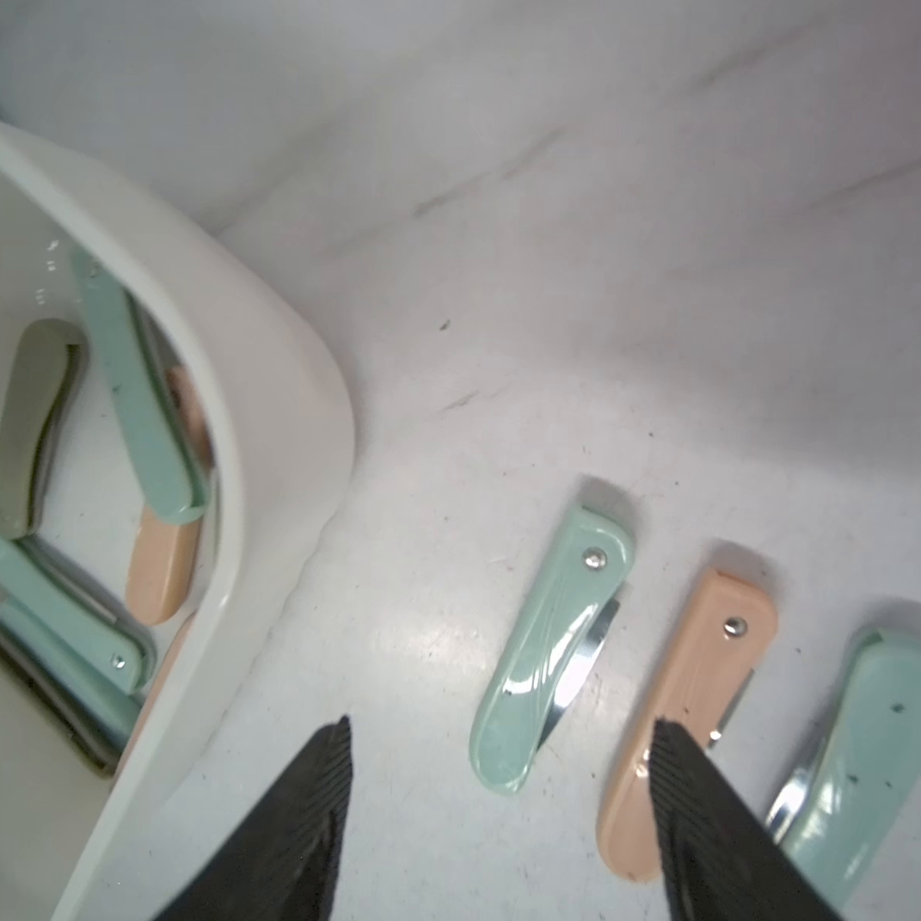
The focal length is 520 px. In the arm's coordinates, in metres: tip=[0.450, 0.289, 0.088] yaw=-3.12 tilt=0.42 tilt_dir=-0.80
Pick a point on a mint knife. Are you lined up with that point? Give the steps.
Mint knife: pixel (546, 637)
Where the gripper would land: (560, 612)
Gap right in the picture ≈ -0.005 m
Gap up in the picture ≈ -0.009 m
Picture right, in the arm's axes = (cos(yaw), sin(yaw)) = (cos(-3.12), sin(-3.12)) = (-1.000, -0.022)
Picture up, in the arm's axes = (-sin(yaw), cos(yaw)) = (0.022, -1.000)
Move = gap right × picture right + gap up × picture up = -0.005 × (-1.000, -0.022) + (-0.009) × (0.022, -1.000) = (0.005, 0.009) m
Goal = tip + move = (0.450, 0.289) + (0.005, 0.009) = (0.455, 0.298) m
Length of the move = √(0.005² + 0.009²) = 0.010 m
Lined up (within 0.02 m)? 0.010 < 0.02, so yes
